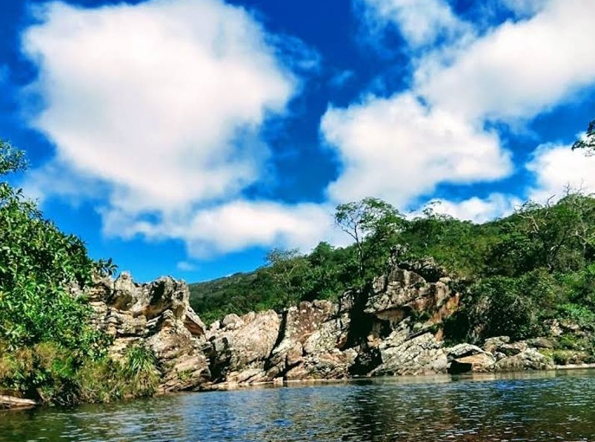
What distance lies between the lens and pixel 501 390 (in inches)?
1005

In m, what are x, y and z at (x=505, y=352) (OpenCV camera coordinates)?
(21.75, 13.89, 47.64)

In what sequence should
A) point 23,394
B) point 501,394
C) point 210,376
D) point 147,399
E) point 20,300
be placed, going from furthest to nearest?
1. point 210,376
2. point 147,399
3. point 23,394
4. point 501,394
5. point 20,300

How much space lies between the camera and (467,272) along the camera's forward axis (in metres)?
66.1

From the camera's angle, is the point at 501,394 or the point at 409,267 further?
the point at 409,267

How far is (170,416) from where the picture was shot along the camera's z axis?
77.1ft

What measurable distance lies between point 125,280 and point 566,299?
177 ft

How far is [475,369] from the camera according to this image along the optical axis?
46205 millimetres

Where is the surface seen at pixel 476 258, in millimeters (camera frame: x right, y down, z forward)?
(26630, 5952, 69327)

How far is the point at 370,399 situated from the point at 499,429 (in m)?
13.1

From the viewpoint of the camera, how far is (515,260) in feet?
222

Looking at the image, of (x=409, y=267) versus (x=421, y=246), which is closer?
(x=409, y=267)

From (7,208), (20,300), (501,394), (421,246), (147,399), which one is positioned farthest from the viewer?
(421,246)

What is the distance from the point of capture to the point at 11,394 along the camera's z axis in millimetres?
30873

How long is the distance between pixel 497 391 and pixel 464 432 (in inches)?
542

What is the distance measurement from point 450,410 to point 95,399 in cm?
2896

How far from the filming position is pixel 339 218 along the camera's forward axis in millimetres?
80520

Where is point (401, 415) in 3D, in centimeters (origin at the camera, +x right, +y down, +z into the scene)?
(425, 799, 1809)

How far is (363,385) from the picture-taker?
130 ft

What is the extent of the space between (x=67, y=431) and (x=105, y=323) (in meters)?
39.1

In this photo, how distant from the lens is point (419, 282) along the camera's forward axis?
62.6 meters

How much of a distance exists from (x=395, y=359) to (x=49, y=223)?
47268 mm

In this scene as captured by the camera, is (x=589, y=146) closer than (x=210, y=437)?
No
